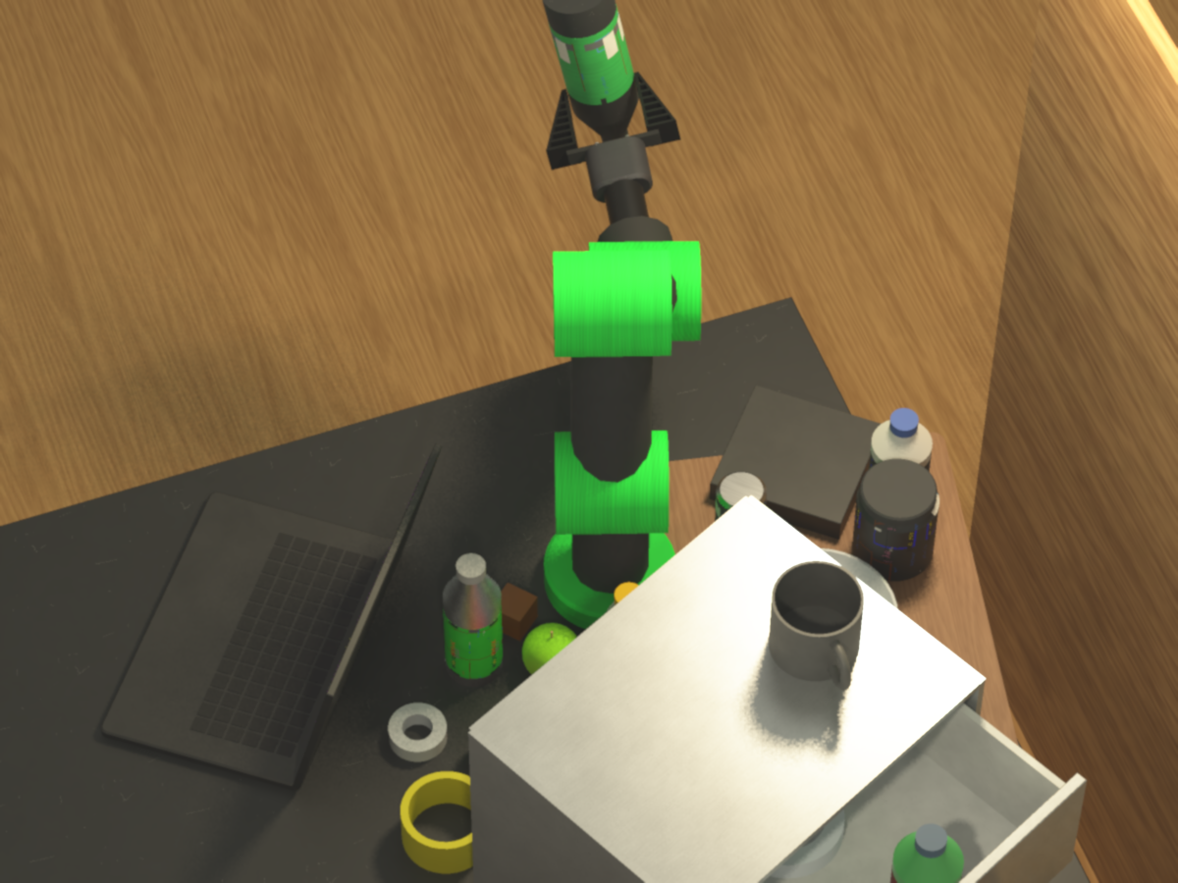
How far off is the cube at (x=517, y=611) from whoever took this picture in meters?
4.41 m
How far off is pixel (x=602, y=382) from whoever took this picture in meters?
4.20 m
How far off is pixel (x=96, y=181) from whoever took this picture in meters?
5.83 m
How far off is the bottle at (x=594, y=64) from whoever took this picture in meters?
4.56 m
How far off is the mug at (x=817, y=622) from whoever took this picture in meters?
4.05 m
How far off is the box at (x=800, y=458) from whoever took this picture in meters?
4.54 m
